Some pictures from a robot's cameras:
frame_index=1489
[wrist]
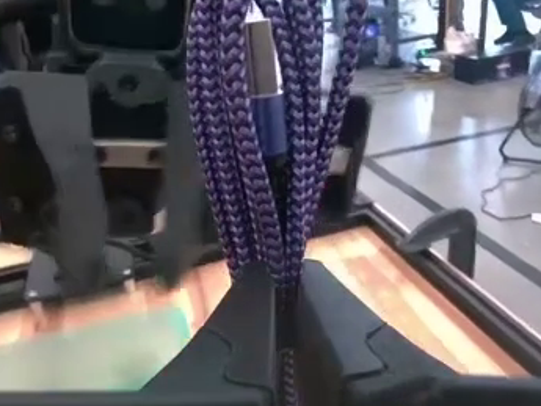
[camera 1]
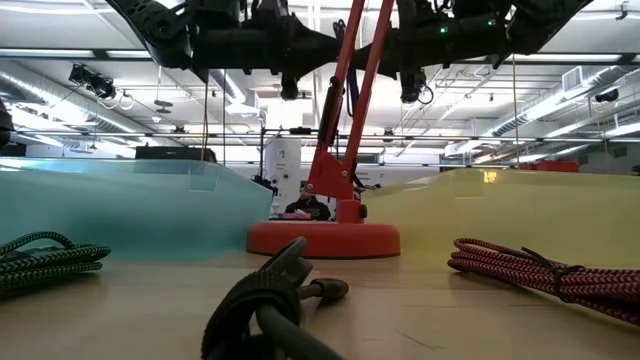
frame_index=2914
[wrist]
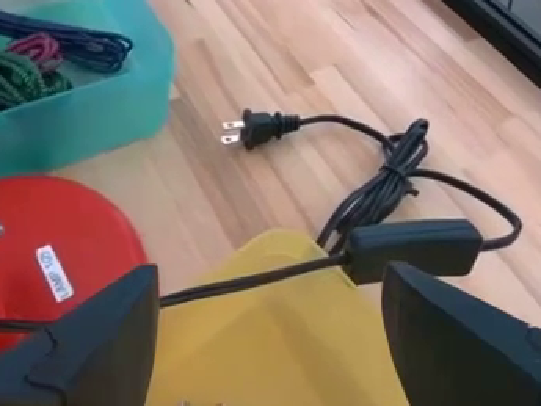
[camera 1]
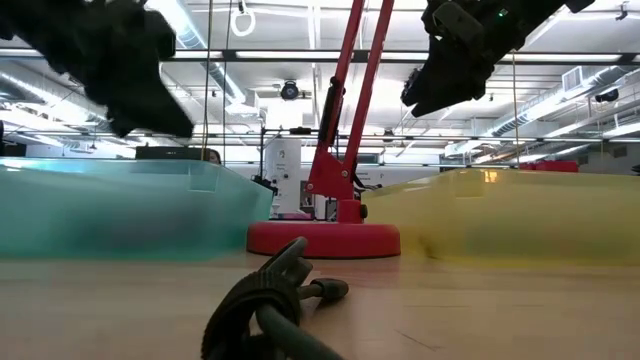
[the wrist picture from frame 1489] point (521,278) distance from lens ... 1.92 meters.
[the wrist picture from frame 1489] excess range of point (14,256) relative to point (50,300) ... 0.11 meters.
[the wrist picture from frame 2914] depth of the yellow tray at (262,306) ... 0.28 meters.
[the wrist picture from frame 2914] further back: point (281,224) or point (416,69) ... Point (416,69).
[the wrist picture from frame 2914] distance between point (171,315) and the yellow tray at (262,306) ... 0.05 meters.
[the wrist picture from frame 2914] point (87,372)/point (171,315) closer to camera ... Point (87,372).
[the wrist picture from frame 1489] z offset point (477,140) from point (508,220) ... 0.84 meters.
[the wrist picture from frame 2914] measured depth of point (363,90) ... 0.38 meters.
